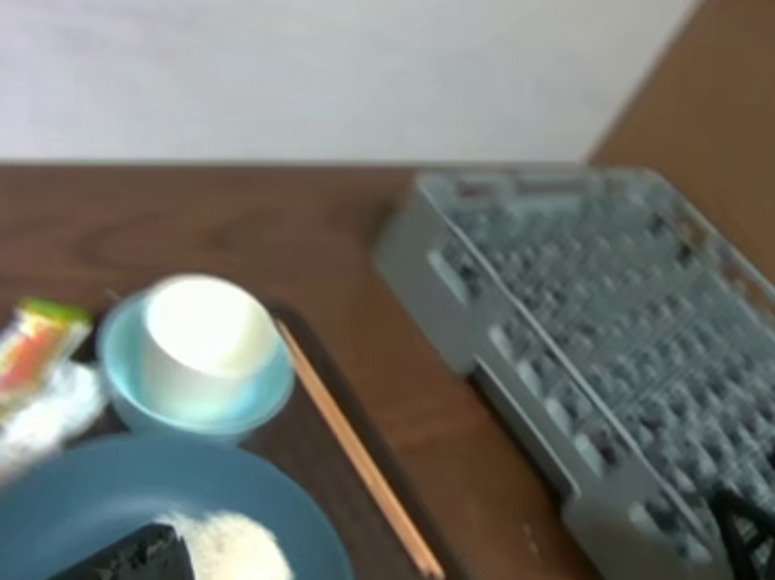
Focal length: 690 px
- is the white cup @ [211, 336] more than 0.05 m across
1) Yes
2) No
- 1
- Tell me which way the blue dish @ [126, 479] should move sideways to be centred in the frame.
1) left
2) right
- 2
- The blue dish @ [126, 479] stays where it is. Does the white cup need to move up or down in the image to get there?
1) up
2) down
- 2
